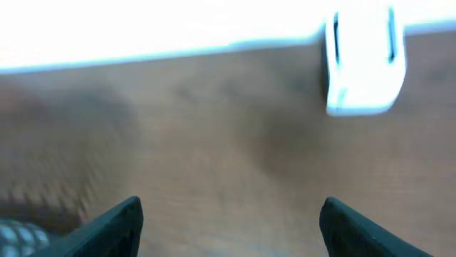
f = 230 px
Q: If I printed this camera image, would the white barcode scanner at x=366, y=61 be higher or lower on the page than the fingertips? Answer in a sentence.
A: In the camera image, the white barcode scanner at x=366, y=61 appears higher than the fingertips.
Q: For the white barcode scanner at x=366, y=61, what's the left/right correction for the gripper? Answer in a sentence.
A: The horizontal offset in the image from the tool tip to the white barcode scanner at x=366, y=61 is 0.173 m to the right.
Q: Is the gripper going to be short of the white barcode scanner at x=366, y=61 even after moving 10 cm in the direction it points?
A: yes
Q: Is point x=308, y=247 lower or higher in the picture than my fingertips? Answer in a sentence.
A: In the picture, point x=308, y=247 appears lower than the fingertips.
